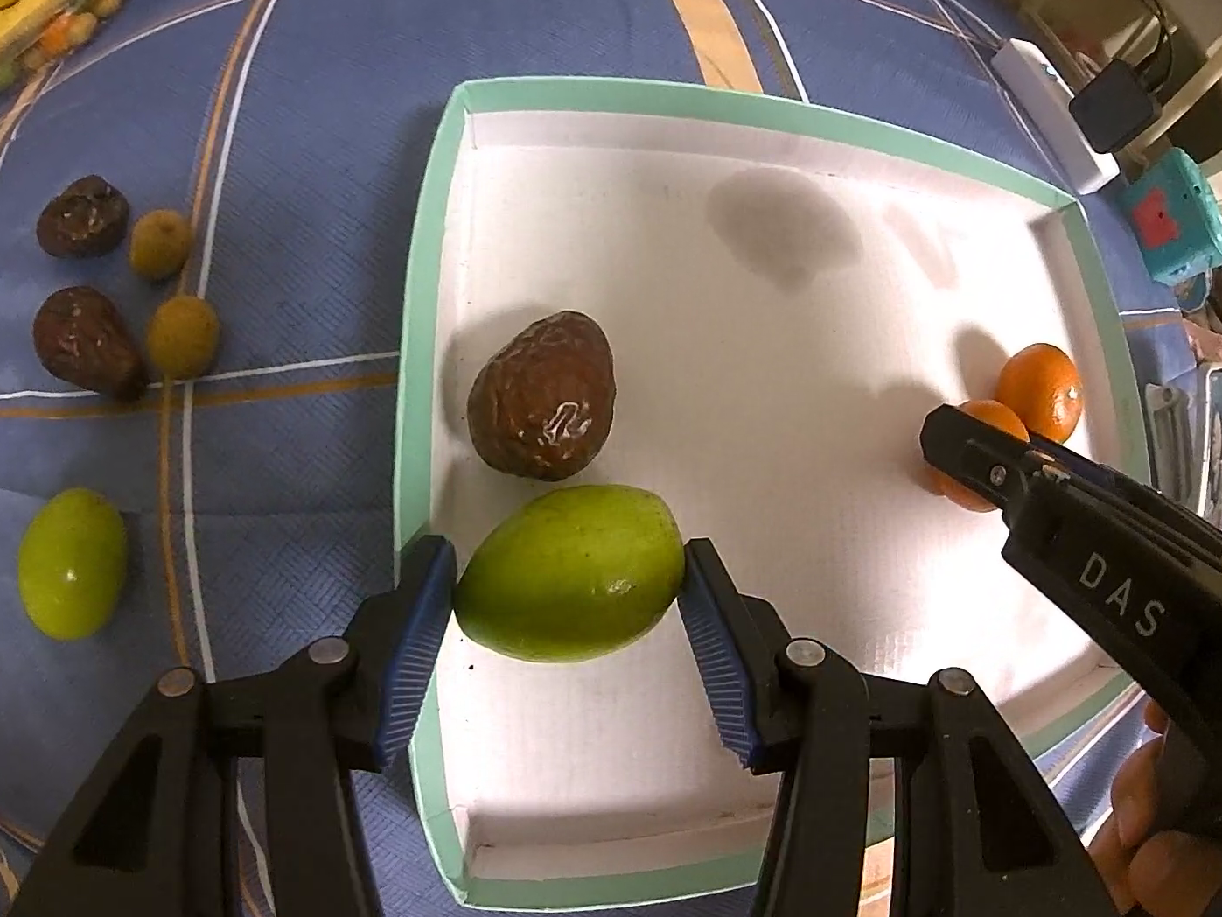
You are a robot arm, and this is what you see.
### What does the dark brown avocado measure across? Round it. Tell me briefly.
About 3 centimeters.

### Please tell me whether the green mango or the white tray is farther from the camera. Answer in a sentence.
The white tray is further away.

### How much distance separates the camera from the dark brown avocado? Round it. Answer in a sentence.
I'd say 12 centimeters.

